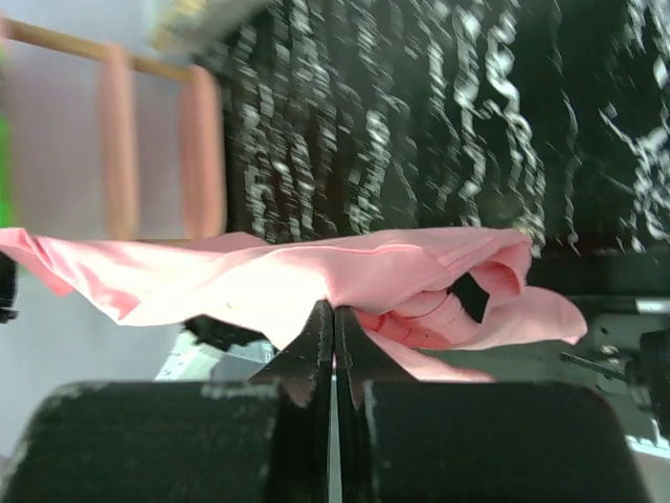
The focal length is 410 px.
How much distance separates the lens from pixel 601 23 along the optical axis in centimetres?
35.2

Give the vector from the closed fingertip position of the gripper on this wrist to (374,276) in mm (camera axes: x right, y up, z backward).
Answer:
(15, 12, -9)

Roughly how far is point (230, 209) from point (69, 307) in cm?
35.9

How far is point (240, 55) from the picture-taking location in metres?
0.769

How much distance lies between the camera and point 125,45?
845 mm

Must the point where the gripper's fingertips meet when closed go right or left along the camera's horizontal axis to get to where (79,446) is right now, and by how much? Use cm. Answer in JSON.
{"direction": "left", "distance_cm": 1.8}

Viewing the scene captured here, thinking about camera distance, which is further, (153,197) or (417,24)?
(153,197)

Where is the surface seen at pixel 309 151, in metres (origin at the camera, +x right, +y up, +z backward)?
(-0.047, 0.163, -0.641)

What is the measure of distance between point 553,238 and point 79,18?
3.080ft

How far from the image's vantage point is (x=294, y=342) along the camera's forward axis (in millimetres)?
101

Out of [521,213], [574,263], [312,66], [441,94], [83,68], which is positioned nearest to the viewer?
[574,263]

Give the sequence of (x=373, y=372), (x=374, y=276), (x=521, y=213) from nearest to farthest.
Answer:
(x=373, y=372) → (x=374, y=276) → (x=521, y=213)

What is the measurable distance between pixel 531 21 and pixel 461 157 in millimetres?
143

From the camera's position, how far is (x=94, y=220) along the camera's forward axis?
797mm

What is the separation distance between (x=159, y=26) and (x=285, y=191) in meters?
0.375

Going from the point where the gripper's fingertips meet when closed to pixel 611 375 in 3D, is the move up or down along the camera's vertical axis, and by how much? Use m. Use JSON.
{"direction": "down", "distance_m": 0.085}

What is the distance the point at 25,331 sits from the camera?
726 millimetres

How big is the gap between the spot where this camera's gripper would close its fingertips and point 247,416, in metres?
0.112

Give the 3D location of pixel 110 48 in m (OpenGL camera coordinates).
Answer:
(-0.401, 0.362, -0.709)

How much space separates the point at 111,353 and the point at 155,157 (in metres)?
0.427

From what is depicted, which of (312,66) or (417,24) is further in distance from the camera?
(312,66)

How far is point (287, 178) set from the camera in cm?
68.6

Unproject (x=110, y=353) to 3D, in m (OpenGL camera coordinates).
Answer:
(-0.465, -0.198, -0.825)

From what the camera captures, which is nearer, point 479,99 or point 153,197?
point 479,99

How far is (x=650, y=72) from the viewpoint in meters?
0.329

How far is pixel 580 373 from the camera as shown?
1.220ft

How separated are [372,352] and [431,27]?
0.485 m
